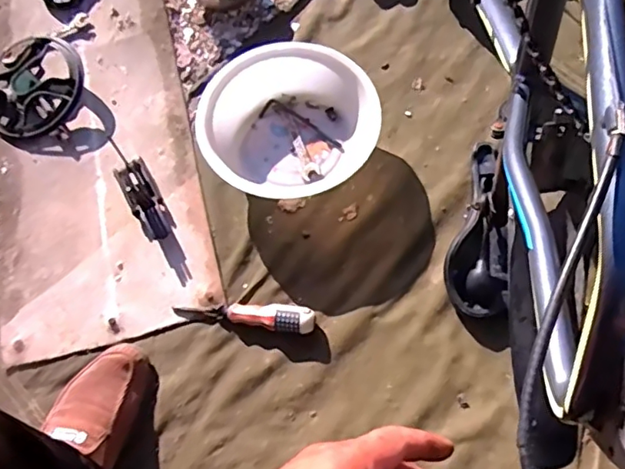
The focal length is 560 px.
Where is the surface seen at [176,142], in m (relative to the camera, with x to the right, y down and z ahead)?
(-0.207, -0.141, 0.873)

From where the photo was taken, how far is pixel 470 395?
0.701m

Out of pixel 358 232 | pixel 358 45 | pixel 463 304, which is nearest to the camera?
pixel 463 304

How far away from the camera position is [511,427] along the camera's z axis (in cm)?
68.1

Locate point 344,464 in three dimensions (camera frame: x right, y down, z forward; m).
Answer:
(0.017, 0.122, 0.297)

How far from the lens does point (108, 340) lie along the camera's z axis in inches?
30.74

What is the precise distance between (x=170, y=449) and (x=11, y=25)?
0.730 meters

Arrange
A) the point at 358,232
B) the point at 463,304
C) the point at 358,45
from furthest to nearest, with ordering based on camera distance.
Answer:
the point at 358,45
the point at 358,232
the point at 463,304

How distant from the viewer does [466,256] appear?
72.6 cm

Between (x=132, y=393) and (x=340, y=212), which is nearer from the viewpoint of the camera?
(x=132, y=393)

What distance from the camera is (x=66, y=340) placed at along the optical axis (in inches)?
30.50

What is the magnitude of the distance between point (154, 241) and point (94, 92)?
0.277 meters

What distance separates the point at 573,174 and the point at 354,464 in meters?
0.355

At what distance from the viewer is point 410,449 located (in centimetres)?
33.2

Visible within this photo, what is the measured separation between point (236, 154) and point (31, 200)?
0.322m

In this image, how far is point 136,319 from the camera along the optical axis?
0.788 m

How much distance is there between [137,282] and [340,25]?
0.509 metres

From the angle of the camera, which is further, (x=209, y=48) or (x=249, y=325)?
(x=209, y=48)

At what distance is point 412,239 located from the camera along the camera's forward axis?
781 millimetres

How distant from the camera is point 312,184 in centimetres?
77.9

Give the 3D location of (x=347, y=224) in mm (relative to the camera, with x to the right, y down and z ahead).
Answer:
(50, -15, 799)

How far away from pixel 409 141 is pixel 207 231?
0.327m

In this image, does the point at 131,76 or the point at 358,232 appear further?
the point at 131,76
